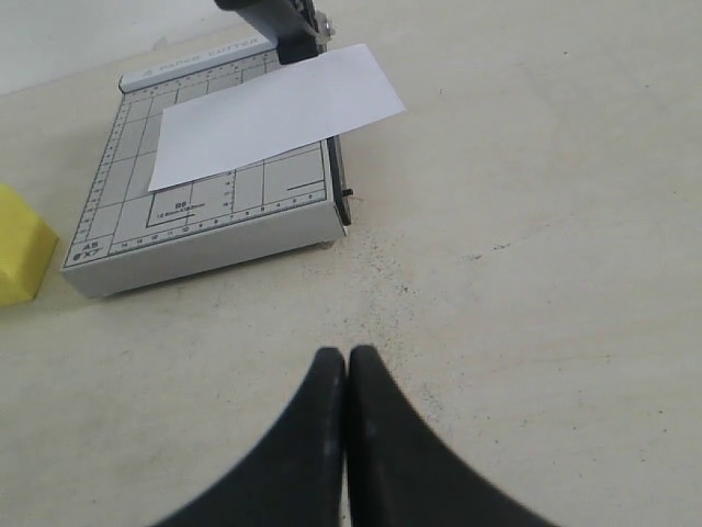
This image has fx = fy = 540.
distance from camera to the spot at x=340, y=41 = 51.7 cm
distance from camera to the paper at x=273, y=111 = 39.6 cm
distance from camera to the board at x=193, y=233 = 32.9 cm
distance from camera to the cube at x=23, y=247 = 38.5 cm
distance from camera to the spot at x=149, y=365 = 32.0 cm
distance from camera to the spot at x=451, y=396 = 25.7 cm
